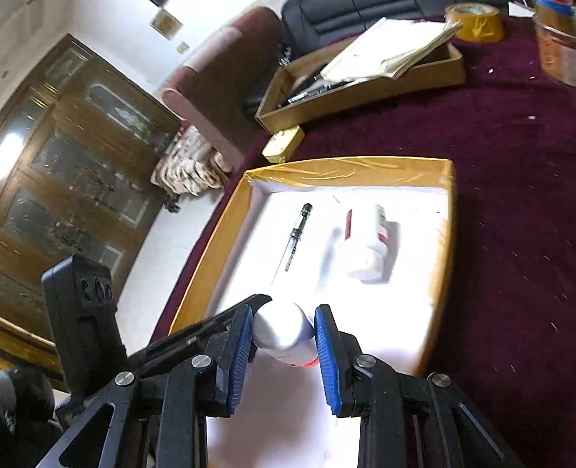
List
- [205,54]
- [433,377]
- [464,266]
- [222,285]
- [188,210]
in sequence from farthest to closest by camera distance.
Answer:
[188,210] > [205,54] > [222,285] > [464,266] > [433,377]

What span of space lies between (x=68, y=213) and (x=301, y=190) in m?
2.901

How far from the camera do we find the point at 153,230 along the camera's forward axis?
2620mm

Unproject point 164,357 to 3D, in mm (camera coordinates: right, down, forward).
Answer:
(-62, 62, 107)

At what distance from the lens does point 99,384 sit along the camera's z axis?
9.4 centimetres

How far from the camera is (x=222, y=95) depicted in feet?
3.812

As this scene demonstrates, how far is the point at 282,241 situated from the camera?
0.871 feet

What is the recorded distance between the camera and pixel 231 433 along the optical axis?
0.181m

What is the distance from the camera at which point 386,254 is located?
193 mm

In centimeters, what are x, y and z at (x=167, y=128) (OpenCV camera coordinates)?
(-147.9, -133.1, 275.5)

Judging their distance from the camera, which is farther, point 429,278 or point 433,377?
point 429,278

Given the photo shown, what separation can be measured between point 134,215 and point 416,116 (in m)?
3.018

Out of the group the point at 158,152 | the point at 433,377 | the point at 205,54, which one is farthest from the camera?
the point at 158,152

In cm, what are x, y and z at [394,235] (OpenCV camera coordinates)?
(8.7, 0.1, 19.6)

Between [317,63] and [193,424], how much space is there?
0.528 m

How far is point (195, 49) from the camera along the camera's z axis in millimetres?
1784

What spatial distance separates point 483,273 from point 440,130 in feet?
0.517

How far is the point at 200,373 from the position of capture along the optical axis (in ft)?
0.220

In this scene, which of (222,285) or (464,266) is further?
(222,285)

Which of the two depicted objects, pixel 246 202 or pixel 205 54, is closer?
pixel 246 202

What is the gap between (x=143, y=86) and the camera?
7.754ft

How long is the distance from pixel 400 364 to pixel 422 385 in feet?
0.327

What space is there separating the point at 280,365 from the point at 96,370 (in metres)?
0.146
